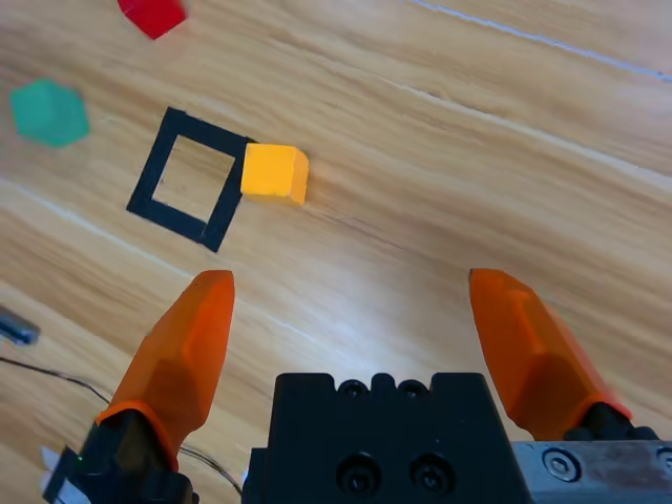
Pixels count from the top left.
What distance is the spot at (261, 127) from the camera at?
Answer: ~355 millimeters
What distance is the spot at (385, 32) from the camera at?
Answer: ~335 millimeters
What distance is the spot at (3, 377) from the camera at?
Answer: ~401 millimeters
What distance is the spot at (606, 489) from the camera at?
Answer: ~70 millimeters
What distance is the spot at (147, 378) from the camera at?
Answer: ~90 millimeters
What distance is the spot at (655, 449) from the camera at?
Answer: ~76 millimeters
